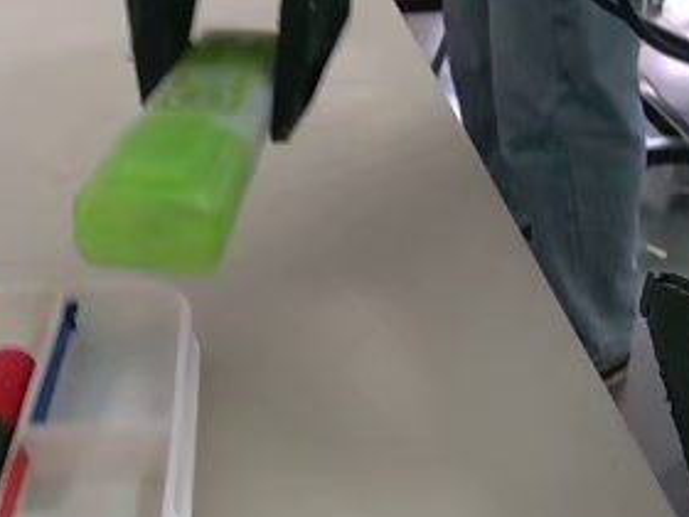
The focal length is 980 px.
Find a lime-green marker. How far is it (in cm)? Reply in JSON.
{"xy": [158, 210], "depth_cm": 19.2}
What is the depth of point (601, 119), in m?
1.054
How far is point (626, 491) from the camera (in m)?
0.226
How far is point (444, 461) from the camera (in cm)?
23.5
